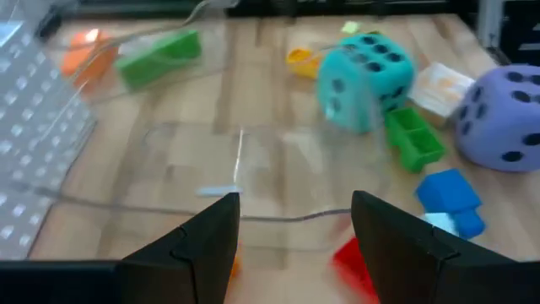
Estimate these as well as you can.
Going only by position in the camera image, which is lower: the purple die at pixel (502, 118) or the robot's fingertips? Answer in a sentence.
In the camera image, the robot's fingertips appear lower than the purple die at pixel (502, 118).
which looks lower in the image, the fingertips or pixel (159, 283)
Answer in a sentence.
In the image, pixel (159, 283) appears lower than the fingertips.
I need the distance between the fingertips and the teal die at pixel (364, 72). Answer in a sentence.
I'd put it at 8 inches.
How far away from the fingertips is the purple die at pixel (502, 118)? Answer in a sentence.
I'd put it at 10 inches.
